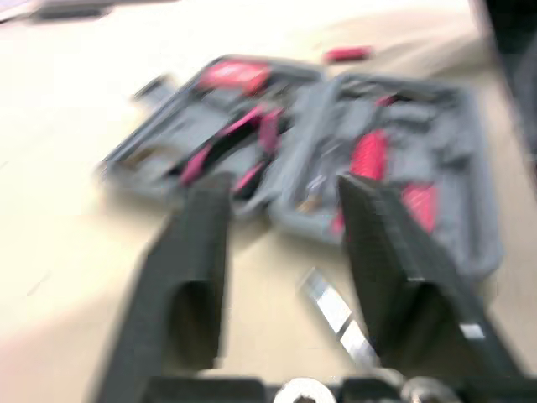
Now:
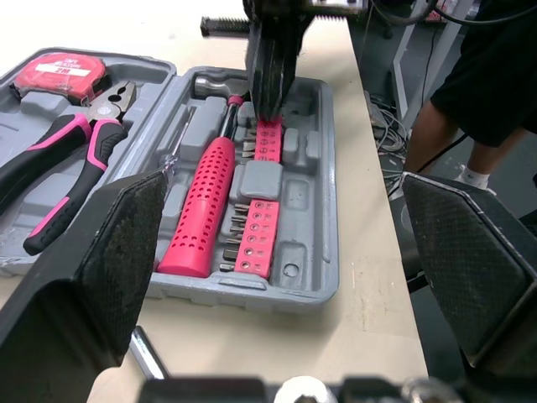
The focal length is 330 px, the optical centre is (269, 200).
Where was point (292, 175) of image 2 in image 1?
[442, 170]
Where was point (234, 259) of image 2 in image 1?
hidden
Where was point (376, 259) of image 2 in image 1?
[533, 249]
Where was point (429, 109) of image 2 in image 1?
out of view
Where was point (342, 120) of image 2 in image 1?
[486, 125]
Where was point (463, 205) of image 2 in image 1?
on the gripper
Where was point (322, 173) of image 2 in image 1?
[474, 167]
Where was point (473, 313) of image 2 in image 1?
on the gripper
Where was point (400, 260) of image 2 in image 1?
out of view
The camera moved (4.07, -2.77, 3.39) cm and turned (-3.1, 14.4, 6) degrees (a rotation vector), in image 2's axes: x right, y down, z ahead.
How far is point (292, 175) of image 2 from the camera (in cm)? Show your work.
In image 1: (442, 170)
Lens distortion: small
With the camera's turn undone = (442, 170) rotated by (3.1, -14.4, -6) degrees = (343, 143)
Parallax in x = 343 - 292 = 51 px
Pixels from centre = 343 - 269 = 74 px
Depth = (focal length * move right - pixels from centre * move ahead) / parallax = (330 * 4.07 - 74 * 3.39) / 51 = (1343.1 - 250.86) / 51 = 1092.24 / 51 = 21.4 cm
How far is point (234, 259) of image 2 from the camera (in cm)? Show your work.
In image 1: hidden, so can't triangulate
Estimated depth ≈ 15.9 cm
